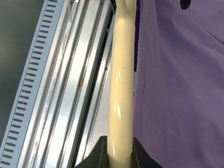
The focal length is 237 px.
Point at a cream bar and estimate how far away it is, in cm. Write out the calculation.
Pixel: (123, 73)
Opposite edges: (109, 109), (133, 109)
Apparent size = 133 - 109 = 24 px
Actual size ≈ 1.2 cm
Depth = focal length · actual size / apparent size = 237 · 1.2 / 24 = 11.8 cm
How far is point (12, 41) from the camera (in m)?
0.453
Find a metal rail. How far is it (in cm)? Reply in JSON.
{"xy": [66, 85], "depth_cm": 43.1}
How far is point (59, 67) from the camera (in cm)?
43.7
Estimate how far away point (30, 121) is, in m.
0.426
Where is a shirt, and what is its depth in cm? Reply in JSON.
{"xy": [210, 104], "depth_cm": 31.6}
